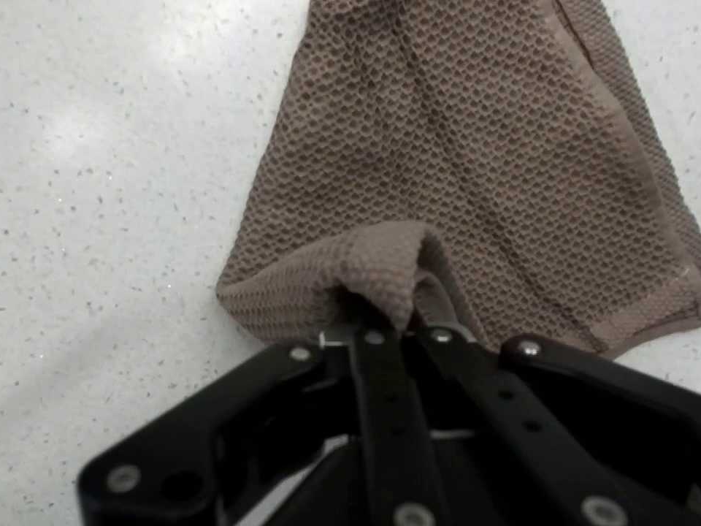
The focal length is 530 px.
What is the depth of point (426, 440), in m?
0.084
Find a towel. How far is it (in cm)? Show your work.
Location: (466, 146)
Edges: (260, 162), (677, 183)
Size in the image = sqrt((677 - 260)^2 + (183 - 162)^2) = 418 px
Real size: about 21.1 cm
Depth = focal length * real size / size in the image = 530 * 21.1 / 418 = 26.8 cm
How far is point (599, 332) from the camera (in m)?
0.272
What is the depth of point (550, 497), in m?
0.072
